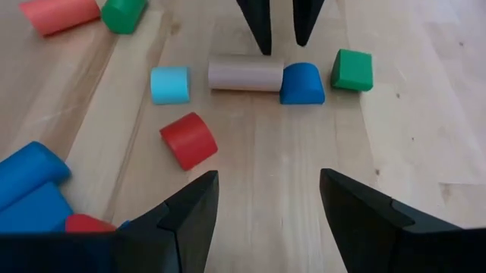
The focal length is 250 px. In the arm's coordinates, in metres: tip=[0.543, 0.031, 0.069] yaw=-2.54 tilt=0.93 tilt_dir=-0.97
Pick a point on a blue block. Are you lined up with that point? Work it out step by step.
Blue block: at (302, 88)
Where the gripper would land if lowered straight down: (257, 219)
Offset right in the image ≈ 0.038 m
Offset up in the image ≈ 0.100 m
Image right, in the arm's axes = (cos(yaw), sin(yaw)) = (cos(-2.54), sin(-2.54)) = (-0.824, -0.566)
Image up, in the arm's axes = (-sin(yaw), cos(yaw)) = (0.566, -0.824)
Move = offset right × image right + offset up × image up = 0.038 × (-0.824, -0.566) + 0.100 × (0.566, -0.824) = (0.025, -0.104) m
Goal = tip + move = (0.543, 0.031) + (0.025, -0.104) = (0.568, -0.073) m
Length of the move = √(0.025² + (-0.104)²) = 0.107 m
Lined up (within 0.02 m)? 0.107 ≥ 0.02, so no
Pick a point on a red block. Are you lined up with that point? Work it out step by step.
Red block: at (186, 135)
Where the gripper would land if lowered straight down: (257, 219)
Offset right in the image ≈ -0.050 m
Offset up in the image ≈ 0.050 m
Image right, in the arm's axes = (cos(yaw), sin(yaw)) = (cos(-2.54), sin(-2.54)) = (-0.824, -0.566)
Image up, in the arm's axes = (-sin(yaw), cos(yaw)) = (0.566, -0.824)
Move = offset right × image right + offset up × image up = -0.050 × (-0.824, -0.566) + 0.050 × (0.566, -0.824) = (0.070, -0.013) m
Goal = tip + move = (0.543, 0.031) + (0.070, -0.013) = (0.613, 0.018) m
Length of the move = √(0.070² + (-0.013)²) = 0.071 m
Lined up (within 0.02 m)? 0.071 ≥ 0.02, so no
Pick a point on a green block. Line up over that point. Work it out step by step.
Green block: at (351, 76)
Where the gripper would land if lowered straight down: (257, 219)
Offset right in the image ≈ 0.081 m
Offset up in the image ≈ 0.112 m
Image right, in the arm's axes = (cos(yaw), sin(yaw)) = (cos(-2.54), sin(-2.54)) = (-0.824, -0.566)
Image up, in the arm's axes = (-sin(yaw), cos(yaw)) = (0.566, -0.824)
Move = offset right × image right + offset up × image up = 0.081 × (-0.824, -0.566) + 0.112 × (0.566, -0.824) = (-0.003, -0.138) m
Goal = tip + move = (0.543, 0.031) + (-0.003, -0.138) = (0.540, -0.107) m
Length of the move = √((-0.003)² + (-0.138)²) = 0.138 m
Lined up before moving (within 0.02 m)? 0.138 ≥ 0.02, so no
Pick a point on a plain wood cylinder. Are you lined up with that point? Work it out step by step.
Plain wood cylinder: at (238, 72)
Where the gripper would land if lowered straight down: (257, 219)
Offset right in the image ≈ -0.015 m
Offset up in the image ≈ 0.109 m
Image right, in the arm's axes = (cos(yaw), sin(yaw)) = (cos(-2.54), sin(-2.54)) = (-0.824, -0.566)
Image up, in the arm's axes = (-sin(yaw), cos(yaw)) = (0.566, -0.824)
Move = offset right × image right + offset up × image up = -0.015 × (-0.824, -0.566) + 0.109 × (0.566, -0.824) = (0.074, -0.081) m
Goal = tip + move = (0.543, 0.031) + (0.074, -0.081) = (0.617, -0.050) m
Length of the move = √(0.074² + (-0.081)²) = 0.110 m
Lined up (within 0.02 m)? 0.110 ≥ 0.02, so no
